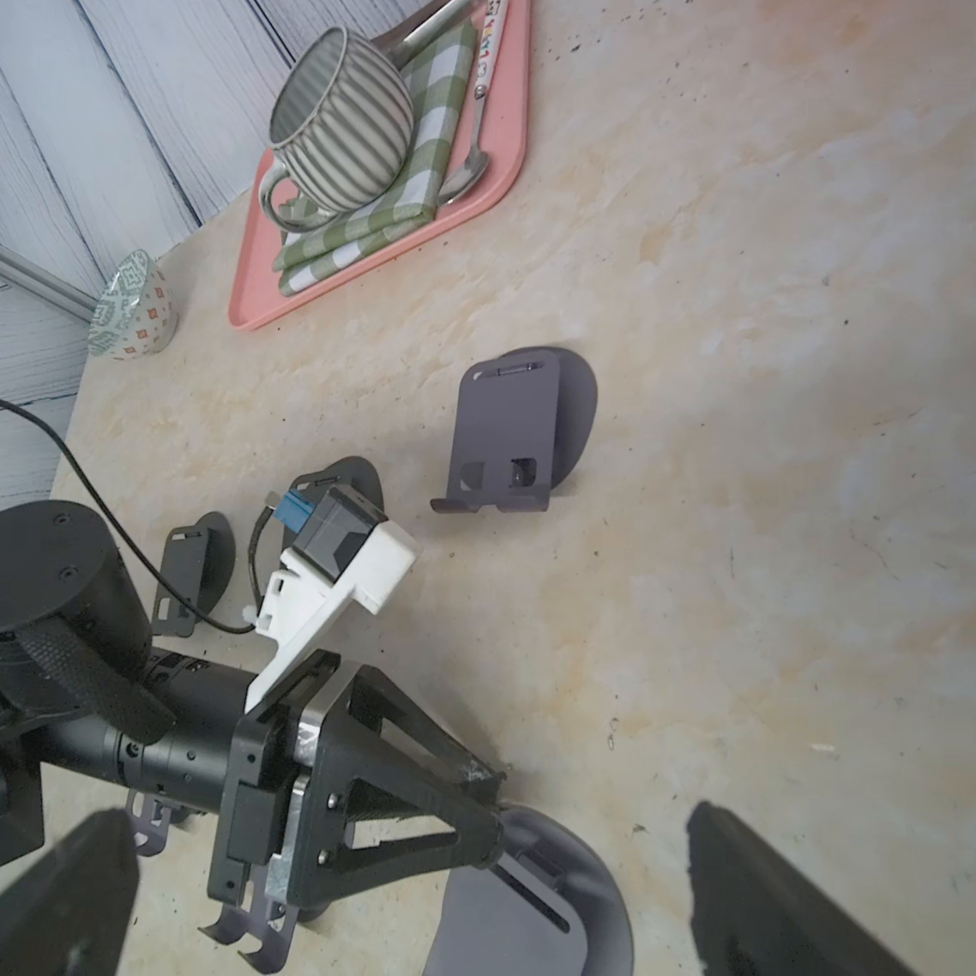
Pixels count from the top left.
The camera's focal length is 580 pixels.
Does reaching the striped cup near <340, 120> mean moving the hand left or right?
Left.

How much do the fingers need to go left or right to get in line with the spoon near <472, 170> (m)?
0.036 metres to the right.

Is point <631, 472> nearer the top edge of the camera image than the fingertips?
Yes.

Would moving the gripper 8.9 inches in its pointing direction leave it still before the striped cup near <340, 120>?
Yes.

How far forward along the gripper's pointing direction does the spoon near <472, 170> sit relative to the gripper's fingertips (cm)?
36.4 centimetres.

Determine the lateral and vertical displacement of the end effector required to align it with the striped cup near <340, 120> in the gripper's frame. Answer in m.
0.051 metres to the left, then 0.123 metres up.

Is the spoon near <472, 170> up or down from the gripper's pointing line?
Up.

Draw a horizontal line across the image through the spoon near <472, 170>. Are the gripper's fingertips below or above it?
Below.

